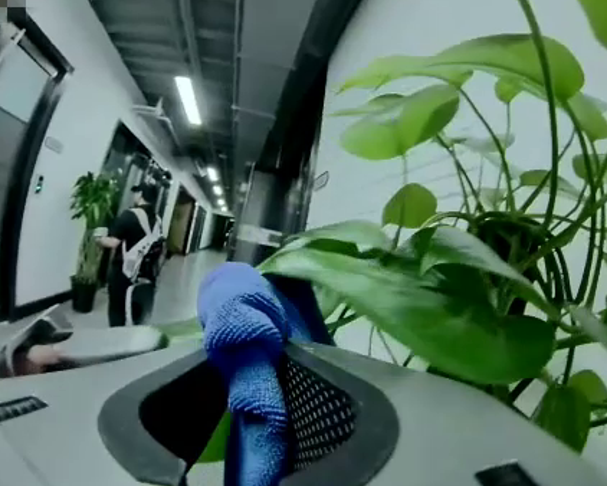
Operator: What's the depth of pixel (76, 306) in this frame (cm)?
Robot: 190
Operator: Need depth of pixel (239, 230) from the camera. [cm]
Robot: 362
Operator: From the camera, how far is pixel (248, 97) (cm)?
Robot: 250
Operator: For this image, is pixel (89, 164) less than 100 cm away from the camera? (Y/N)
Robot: N
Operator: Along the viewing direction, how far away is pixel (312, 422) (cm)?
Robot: 7
